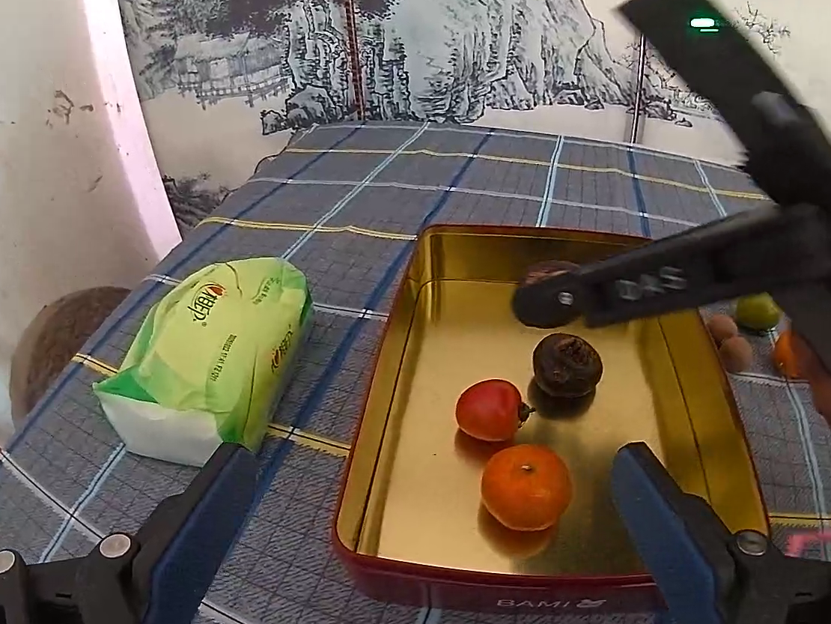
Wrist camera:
Q: In a photo editor, should I drag the green tissue pack at (x=206, y=368) left or right to bring it horizontally closer to the green fruit at (x=759, y=314)?
A: right
Q: With columns numbered from the left edge, is the column shift that would bring the green tissue pack at (x=206, y=368) to the centre negative or positive?
A: positive
Q: To keep a napkin apart from the green fruit at (x=759, y=314), which side of the photo, left or right, should it be placed on?
A: left
Q: Is the dark brown fruit at (x=568, y=368) most distant from the left or right edge of the photo?
A: left
